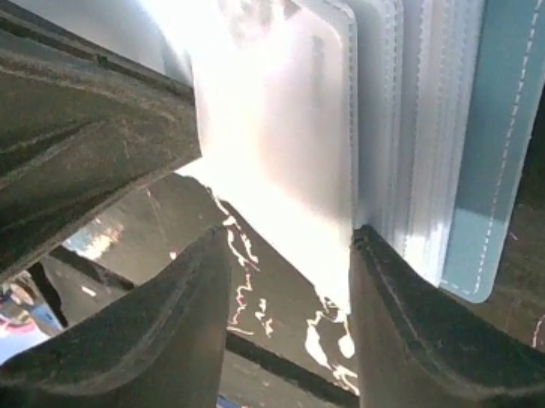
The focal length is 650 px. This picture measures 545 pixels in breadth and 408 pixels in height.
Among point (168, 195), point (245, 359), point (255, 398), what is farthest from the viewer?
point (255, 398)

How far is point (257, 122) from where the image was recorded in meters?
0.15

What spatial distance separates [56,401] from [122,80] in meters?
0.12

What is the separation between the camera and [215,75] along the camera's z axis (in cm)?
15.3

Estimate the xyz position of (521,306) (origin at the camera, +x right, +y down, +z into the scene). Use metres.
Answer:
(0.066, 0.027, 0.172)

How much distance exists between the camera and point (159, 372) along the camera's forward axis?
7.3 centimetres

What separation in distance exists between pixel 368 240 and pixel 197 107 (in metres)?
0.06

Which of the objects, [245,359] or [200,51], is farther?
[245,359]

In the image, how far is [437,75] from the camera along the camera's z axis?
122 mm

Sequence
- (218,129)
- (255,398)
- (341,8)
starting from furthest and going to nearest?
(255,398) → (218,129) → (341,8)

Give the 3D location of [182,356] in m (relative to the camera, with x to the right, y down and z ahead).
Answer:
(-0.011, 0.019, 0.085)

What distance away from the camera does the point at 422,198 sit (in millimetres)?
147

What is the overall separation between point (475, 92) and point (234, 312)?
0.18 m

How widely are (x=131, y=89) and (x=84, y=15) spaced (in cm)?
3.4

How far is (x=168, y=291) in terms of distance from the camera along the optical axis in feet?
0.33

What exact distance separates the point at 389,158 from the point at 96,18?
0.09 meters

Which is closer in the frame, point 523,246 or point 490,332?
point 490,332

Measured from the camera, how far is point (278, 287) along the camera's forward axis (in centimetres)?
24.2

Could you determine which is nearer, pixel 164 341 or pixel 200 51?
pixel 164 341

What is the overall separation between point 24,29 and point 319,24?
0.226ft

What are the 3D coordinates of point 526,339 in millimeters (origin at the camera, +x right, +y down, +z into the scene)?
(71, 38, 182)

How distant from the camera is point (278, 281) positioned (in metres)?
0.24

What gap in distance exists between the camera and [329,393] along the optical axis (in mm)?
292
